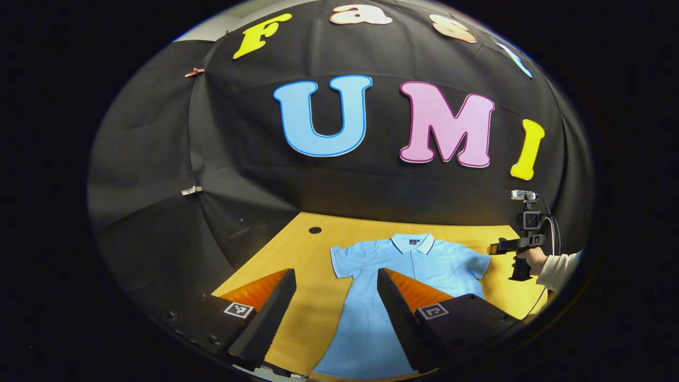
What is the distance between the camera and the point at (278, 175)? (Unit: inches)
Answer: 26.2 inches.
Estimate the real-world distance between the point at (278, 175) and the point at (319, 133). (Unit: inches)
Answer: 10.6 inches.
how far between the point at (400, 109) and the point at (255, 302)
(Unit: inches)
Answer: 22.4 inches.
